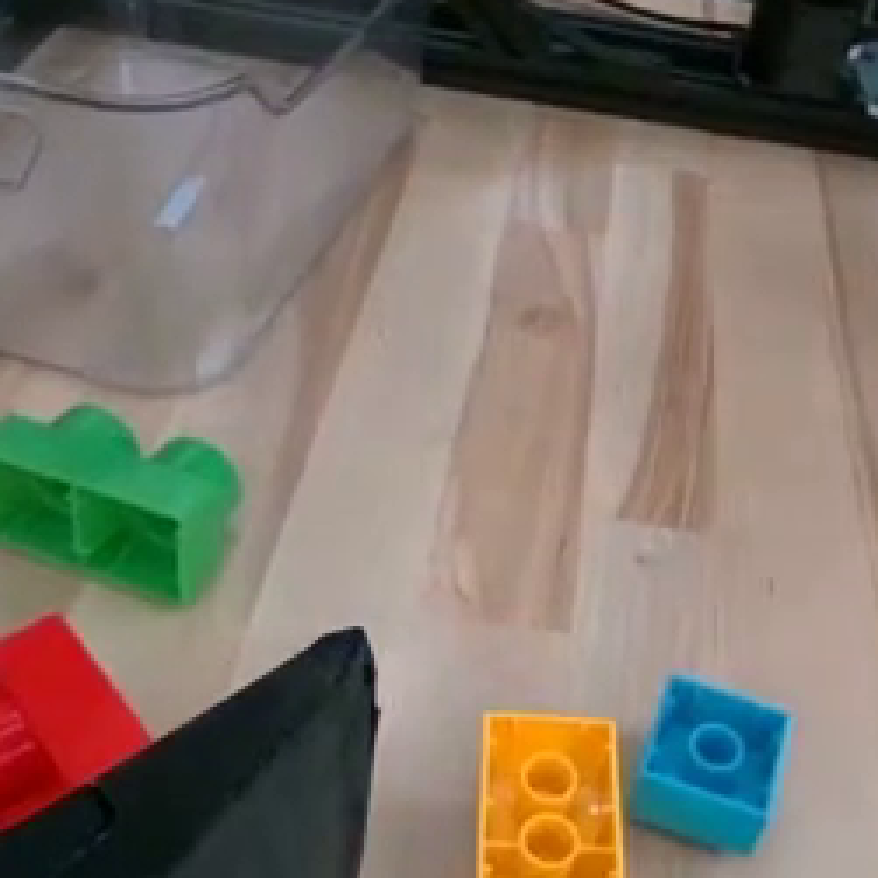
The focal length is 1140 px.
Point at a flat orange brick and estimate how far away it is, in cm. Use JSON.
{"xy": [550, 841], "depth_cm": 25.7}
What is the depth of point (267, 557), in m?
0.329
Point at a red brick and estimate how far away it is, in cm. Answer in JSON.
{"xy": [29, 718], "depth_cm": 24.6}
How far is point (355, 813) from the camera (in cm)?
9.6
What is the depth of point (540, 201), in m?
0.496
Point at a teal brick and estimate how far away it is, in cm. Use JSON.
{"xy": [715, 757], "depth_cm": 28.2}
